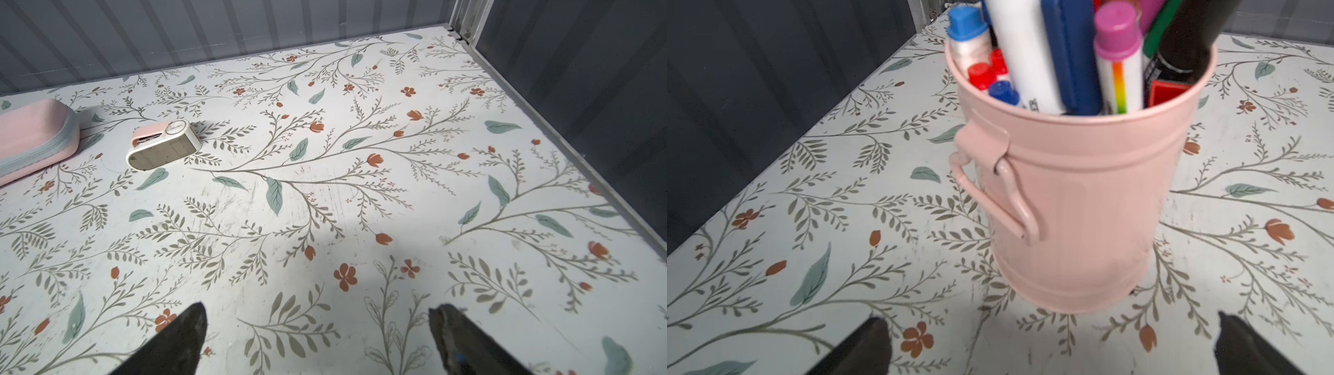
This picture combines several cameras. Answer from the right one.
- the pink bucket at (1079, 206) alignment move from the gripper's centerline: Right by 0.009 metres, up by 0.022 metres.
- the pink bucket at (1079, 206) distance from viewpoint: 0.108 metres.
